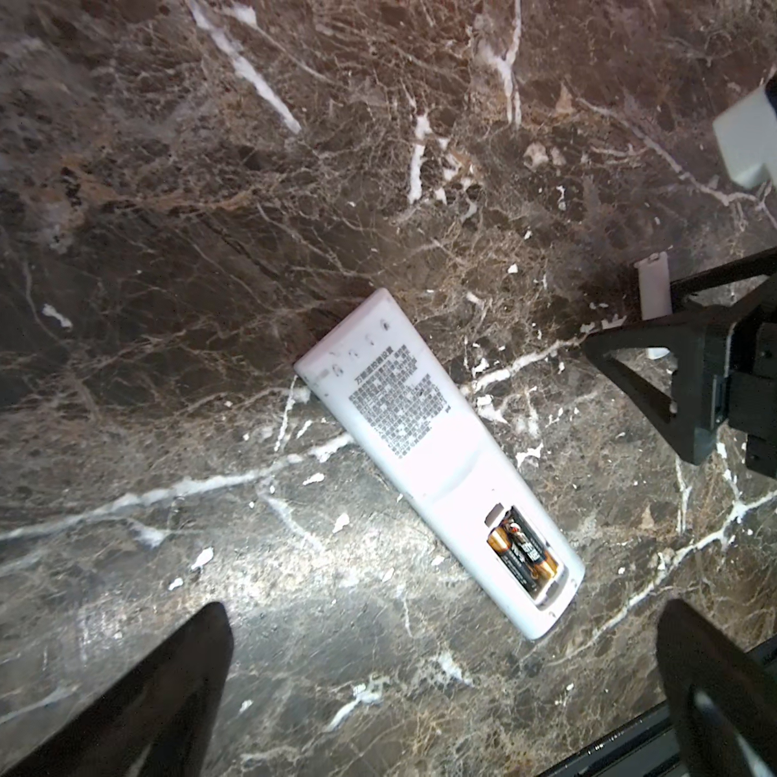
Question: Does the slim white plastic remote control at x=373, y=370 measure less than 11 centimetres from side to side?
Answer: yes

